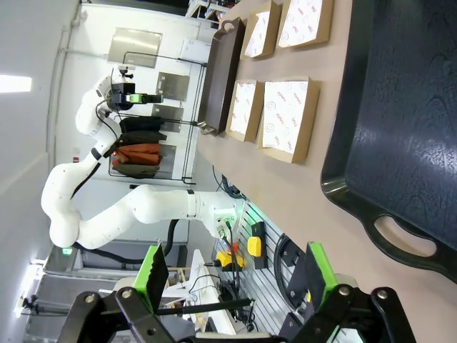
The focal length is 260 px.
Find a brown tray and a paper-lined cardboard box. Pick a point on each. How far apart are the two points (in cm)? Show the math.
Brown tray: at (227, 39), depth ≈ 83.7 cm
Paper-lined cardboard box: at (245, 113), depth ≈ 60.9 cm
Gap across the image ≈ 34.2 cm
Depth gap = 83.7 - 60.9 = 22.8 cm
Total distance = √(gap across the image² + depth gap²) = √(34.2² + 22.8²) = 41.1 cm
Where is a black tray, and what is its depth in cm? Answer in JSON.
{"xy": [390, 162], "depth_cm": 26.0}
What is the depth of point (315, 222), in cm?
38.8
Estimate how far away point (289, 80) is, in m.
0.467
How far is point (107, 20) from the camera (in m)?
3.344
